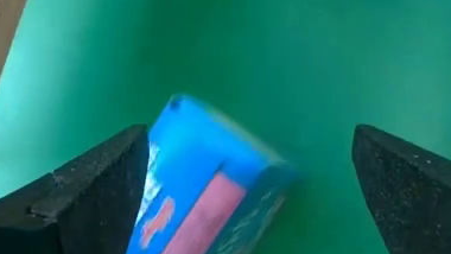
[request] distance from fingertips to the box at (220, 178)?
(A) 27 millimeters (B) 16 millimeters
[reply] (B) 16 millimeters
